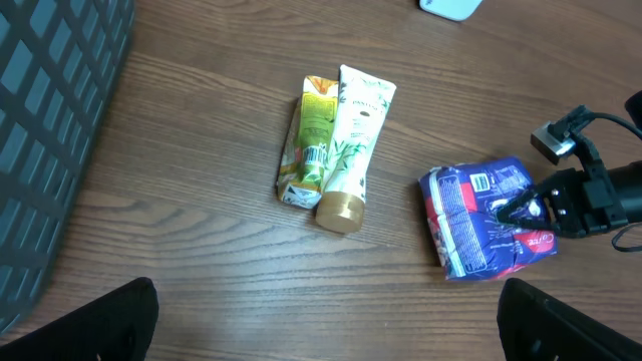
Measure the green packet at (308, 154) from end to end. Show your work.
Physical size ≈ 13.9 cm
Edges: (298, 205), (325, 80)
Apparent size = √((325 − 298)² + (205 − 80)²) = 128 px
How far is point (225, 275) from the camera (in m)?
0.316
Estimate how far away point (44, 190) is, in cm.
21.8
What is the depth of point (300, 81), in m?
0.405
